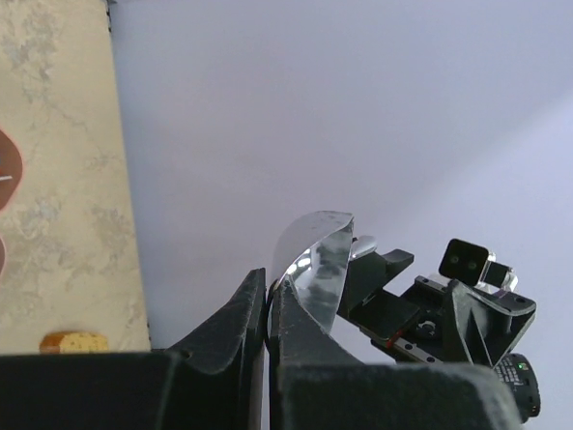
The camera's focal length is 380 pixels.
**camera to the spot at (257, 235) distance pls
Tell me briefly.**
The depth of the spot at (257, 235) is 30.5 inches.

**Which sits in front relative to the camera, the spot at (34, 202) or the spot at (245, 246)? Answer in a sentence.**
Comparing the spot at (34, 202) with the spot at (245, 246), the nearer to the camera is the spot at (34, 202).

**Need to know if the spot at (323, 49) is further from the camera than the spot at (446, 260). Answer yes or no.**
Yes.

